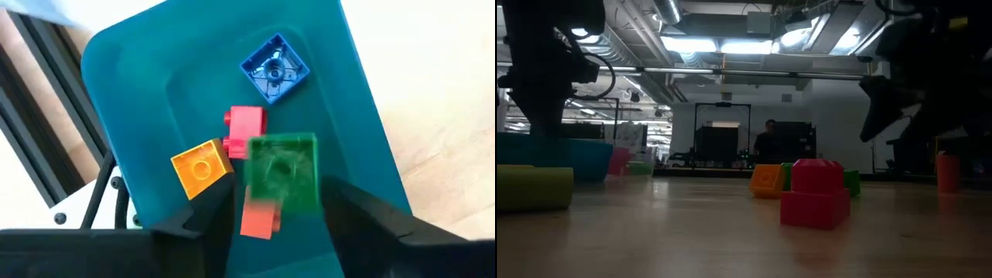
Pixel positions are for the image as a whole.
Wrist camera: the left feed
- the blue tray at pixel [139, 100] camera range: 16.3 cm
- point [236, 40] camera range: 17.7 cm
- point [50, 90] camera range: 20.2 cm
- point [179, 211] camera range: 7.0 cm
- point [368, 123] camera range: 12.2 cm
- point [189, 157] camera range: 16.6 cm
